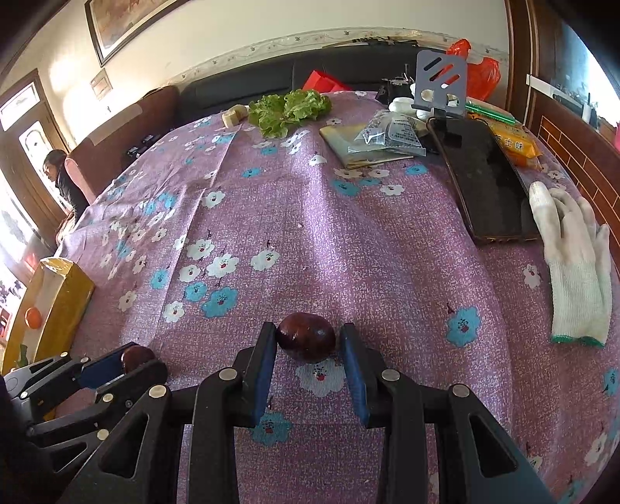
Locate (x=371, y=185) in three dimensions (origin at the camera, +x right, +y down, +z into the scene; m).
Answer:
(0.056, -0.071, 0.190)

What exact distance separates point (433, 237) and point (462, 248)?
0.024 m

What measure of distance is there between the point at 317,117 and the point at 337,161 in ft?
0.491

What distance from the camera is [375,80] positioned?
903mm

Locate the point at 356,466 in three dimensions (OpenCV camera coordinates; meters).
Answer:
(0.024, 0.095, 0.083)

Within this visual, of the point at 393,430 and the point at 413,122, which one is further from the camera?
the point at 413,122

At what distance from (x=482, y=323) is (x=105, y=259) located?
1.211ft

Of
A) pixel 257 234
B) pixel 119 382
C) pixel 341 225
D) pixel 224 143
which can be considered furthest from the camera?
pixel 224 143

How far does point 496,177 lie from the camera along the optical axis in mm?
146

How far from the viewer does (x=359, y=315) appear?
0.126m

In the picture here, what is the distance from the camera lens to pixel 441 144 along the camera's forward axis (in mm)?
178

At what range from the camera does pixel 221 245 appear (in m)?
0.186

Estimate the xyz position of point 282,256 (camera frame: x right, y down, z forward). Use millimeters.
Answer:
(-17, -8, 167)

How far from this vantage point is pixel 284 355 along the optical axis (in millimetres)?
125

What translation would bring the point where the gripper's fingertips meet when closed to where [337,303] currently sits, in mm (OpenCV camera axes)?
(17, -16, 6)

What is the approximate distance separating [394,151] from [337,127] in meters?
0.106

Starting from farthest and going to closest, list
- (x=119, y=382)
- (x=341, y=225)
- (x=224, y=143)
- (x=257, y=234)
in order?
(x=224, y=143) > (x=257, y=234) > (x=341, y=225) > (x=119, y=382)

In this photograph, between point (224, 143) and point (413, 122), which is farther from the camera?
point (224, 143)

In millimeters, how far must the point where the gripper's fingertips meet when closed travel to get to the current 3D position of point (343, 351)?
27

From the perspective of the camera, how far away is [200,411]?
0.057 m

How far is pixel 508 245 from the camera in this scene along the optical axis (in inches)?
5.17

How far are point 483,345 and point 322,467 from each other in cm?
10.2

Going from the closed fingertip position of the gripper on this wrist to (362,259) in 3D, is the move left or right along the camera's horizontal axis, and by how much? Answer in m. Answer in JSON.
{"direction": "right", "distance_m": 0.032}

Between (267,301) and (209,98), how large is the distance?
1543 mm

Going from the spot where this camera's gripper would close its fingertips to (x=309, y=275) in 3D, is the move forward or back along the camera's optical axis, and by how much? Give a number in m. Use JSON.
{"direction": "forward", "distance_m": 0.025}

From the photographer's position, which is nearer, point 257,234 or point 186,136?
point 257,234

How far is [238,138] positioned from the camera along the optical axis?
32.4 cm
